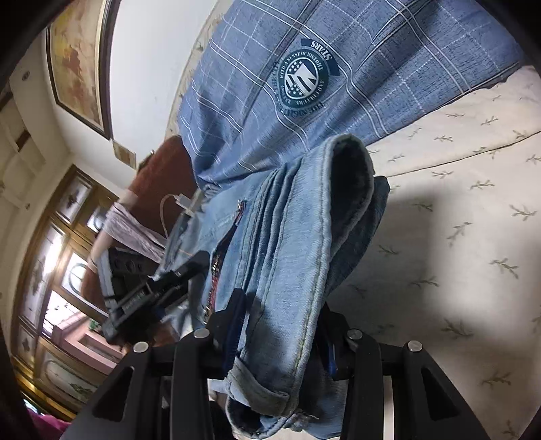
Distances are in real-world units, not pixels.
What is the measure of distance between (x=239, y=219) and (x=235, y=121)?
442 millimetres

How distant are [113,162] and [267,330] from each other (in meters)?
2.333

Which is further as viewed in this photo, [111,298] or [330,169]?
[111,298]

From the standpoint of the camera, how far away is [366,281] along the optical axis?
0.182 meters

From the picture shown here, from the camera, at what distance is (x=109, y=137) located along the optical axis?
1180 millimetres

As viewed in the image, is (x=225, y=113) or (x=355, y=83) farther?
(x=225, y=113)

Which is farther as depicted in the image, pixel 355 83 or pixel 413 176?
pixel 355 83

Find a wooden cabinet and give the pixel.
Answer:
[57,237]

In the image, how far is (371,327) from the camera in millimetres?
153

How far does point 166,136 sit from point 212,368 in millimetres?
1374

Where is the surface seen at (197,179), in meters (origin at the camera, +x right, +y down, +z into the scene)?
(-0.271, -0.208, 0.678)

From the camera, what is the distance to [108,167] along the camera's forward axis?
1658 millimetres

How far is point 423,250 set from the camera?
14.5 cm

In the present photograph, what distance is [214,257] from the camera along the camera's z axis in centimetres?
17.1

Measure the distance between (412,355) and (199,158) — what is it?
0.684m

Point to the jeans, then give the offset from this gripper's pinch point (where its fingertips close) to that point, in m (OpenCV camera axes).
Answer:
(304, 210), offset (0.014, -0.050, -0.029)

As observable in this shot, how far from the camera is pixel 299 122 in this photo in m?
0.352

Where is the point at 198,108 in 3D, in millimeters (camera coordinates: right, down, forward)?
(-216, -368, 478)

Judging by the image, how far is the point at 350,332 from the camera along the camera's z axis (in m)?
0.076
